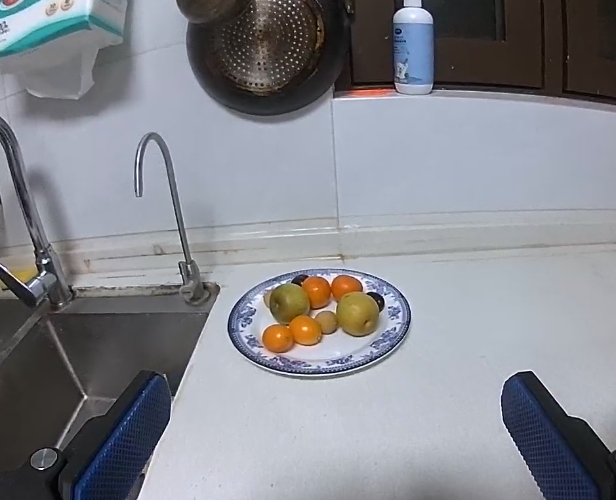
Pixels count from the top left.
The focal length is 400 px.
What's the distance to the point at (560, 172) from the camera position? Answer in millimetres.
567 millimetres
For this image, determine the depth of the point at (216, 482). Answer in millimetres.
286 millimetres
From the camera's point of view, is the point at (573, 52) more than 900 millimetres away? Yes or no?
no
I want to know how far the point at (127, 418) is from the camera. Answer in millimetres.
84 millimetres
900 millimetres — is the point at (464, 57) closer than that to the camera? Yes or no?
yes
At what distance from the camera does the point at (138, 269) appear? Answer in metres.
0.660 metres
